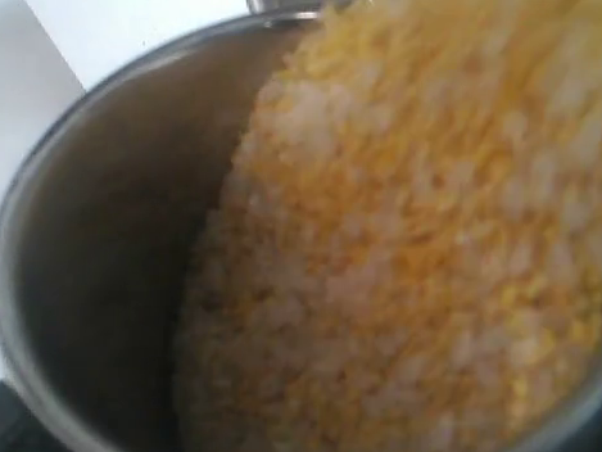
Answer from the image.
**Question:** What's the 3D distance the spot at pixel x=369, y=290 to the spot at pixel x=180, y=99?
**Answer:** 4.5 cm

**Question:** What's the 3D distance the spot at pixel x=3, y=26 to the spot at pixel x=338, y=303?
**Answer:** 55.4 cm

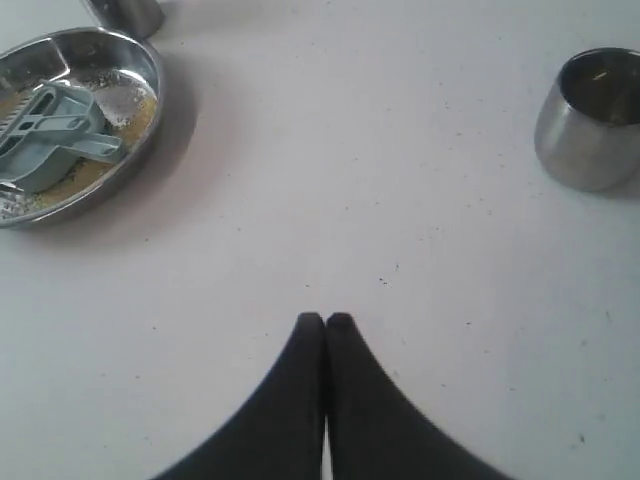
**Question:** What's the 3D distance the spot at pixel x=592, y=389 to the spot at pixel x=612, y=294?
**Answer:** 6.7 cm

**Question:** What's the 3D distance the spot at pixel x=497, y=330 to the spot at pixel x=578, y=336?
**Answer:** 4.9 cm

